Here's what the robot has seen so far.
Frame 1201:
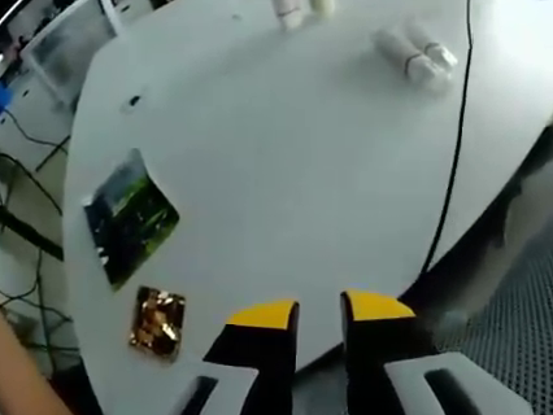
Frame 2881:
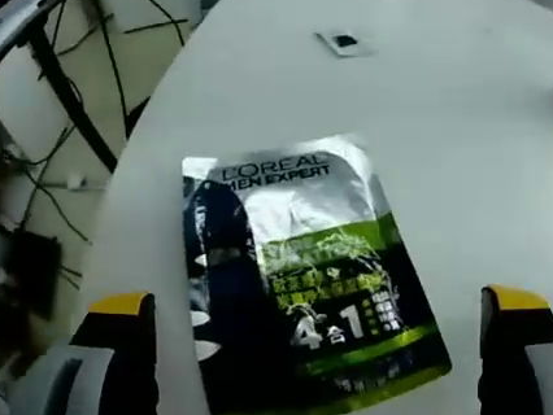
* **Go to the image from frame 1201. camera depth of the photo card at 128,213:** 0.289 meters
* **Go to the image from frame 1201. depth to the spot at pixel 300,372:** 0.176 meters
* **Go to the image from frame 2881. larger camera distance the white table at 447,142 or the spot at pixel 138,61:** the spot at pixel 138,61
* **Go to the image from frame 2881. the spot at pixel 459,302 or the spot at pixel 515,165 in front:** the spot at pixel 459,302
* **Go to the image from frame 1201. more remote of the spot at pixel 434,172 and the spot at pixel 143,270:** the spot at pixel 143,270
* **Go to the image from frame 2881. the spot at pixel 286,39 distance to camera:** 0.258 meters
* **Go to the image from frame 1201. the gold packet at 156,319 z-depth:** 0.224 meters
